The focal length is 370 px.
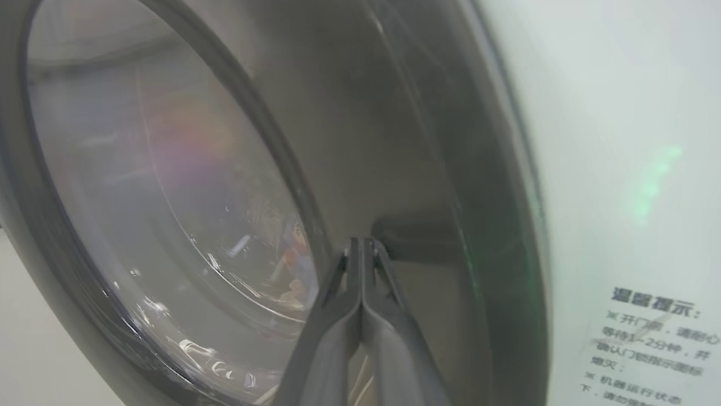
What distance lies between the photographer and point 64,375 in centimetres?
74.6

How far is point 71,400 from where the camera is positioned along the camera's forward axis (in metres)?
0.68

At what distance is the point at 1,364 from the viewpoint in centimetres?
77.9

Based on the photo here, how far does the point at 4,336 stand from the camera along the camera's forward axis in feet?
2.81

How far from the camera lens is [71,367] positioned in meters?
0.76
